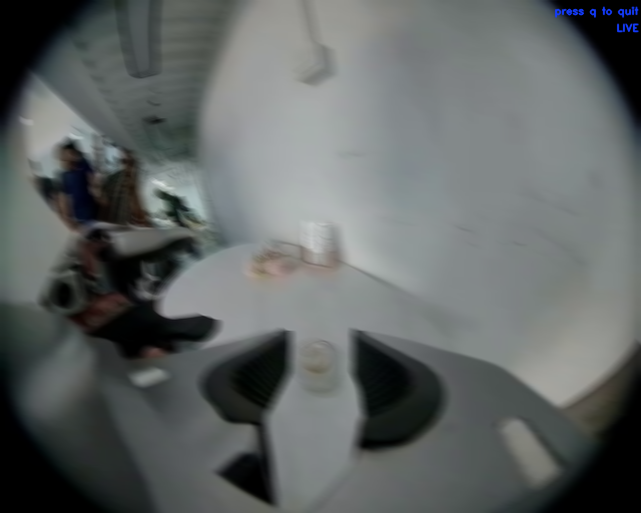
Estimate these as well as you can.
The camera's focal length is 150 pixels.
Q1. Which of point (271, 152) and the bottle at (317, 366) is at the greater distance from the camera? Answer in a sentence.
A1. Of point (271, 152) and the bottle at (317, 366), the more remote from the camera is point (271, 152).

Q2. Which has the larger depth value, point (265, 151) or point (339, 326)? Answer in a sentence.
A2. As for point (265, 151) and point (339, 326), the farther away is point (265, 151).

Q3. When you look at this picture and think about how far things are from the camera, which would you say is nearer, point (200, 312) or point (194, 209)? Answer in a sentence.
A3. Out of point (200, 312) and point (194, 209), closest to the camera is point (200, 312).

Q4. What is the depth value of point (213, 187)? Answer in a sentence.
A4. Point (213, 187) is at a depth of 64.0 inches.

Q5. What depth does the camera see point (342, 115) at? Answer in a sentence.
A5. Seen from the camera, point (342, 115) lies at a depth of 10.8 inches.

